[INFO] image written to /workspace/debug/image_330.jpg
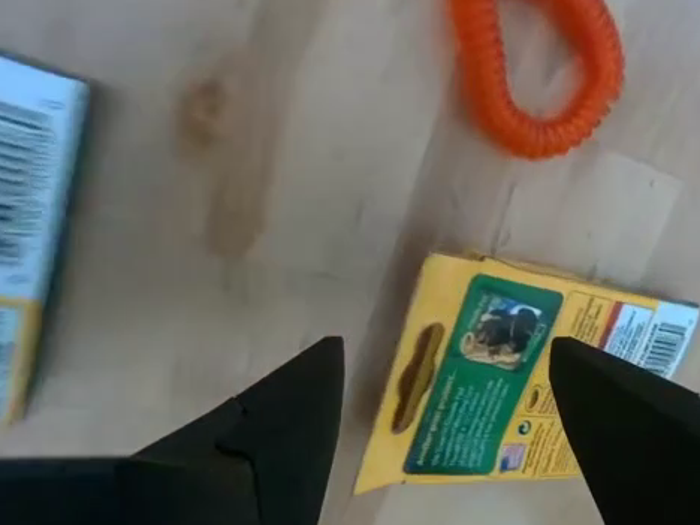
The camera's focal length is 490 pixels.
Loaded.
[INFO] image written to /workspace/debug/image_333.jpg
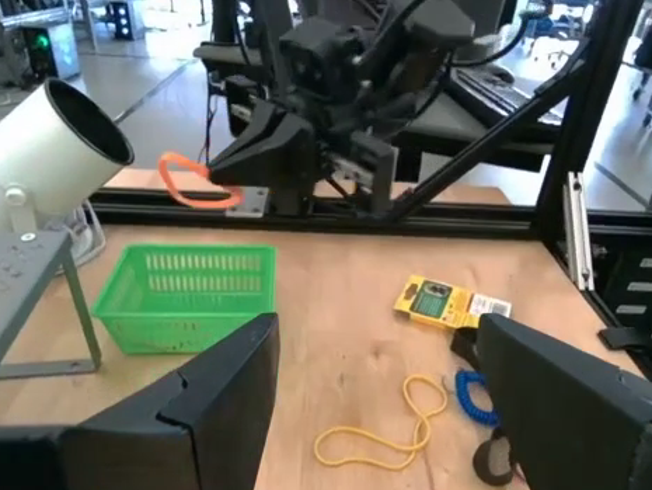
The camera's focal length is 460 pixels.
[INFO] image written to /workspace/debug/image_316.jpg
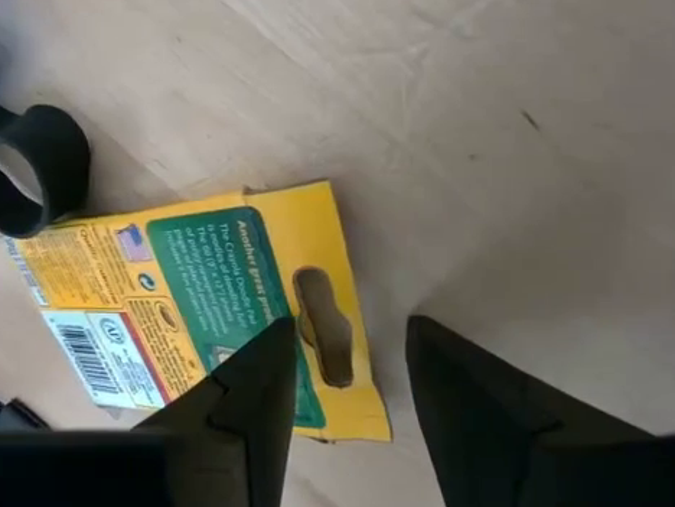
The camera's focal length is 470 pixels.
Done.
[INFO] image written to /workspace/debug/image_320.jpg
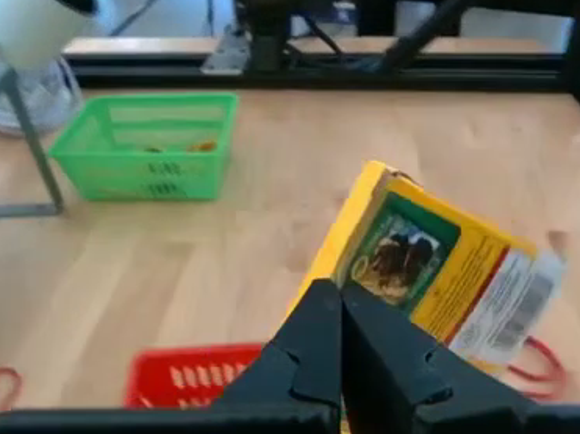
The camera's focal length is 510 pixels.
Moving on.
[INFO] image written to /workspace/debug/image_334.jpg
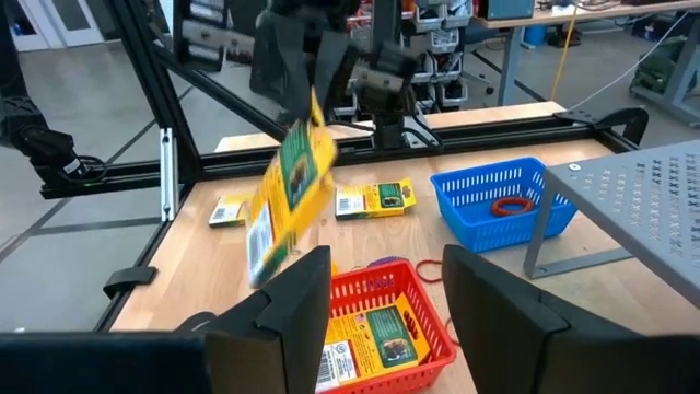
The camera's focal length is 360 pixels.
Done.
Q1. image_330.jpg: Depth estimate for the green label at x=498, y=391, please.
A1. 0.139 metres

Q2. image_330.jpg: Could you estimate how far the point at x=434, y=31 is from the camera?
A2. 0.113 metres

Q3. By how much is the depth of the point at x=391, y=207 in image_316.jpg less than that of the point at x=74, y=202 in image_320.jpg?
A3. 0.371 metres

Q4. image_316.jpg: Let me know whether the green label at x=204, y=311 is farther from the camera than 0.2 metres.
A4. no

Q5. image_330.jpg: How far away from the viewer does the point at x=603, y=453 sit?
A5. 0.079 metres

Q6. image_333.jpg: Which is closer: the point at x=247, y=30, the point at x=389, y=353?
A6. the point at x=389, y=353

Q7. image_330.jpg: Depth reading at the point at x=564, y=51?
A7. 0.122 metres

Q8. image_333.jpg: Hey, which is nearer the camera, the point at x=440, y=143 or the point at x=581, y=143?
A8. the point at x=581, y=143

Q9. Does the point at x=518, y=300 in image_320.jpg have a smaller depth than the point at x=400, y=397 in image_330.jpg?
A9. no

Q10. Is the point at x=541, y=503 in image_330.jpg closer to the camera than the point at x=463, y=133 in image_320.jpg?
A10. yes

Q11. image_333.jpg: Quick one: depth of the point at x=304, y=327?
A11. 0.461 metres

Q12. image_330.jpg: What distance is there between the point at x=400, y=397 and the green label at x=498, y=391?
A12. 0.033 metres

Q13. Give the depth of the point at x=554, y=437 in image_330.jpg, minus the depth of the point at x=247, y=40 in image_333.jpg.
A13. -0.815 metres

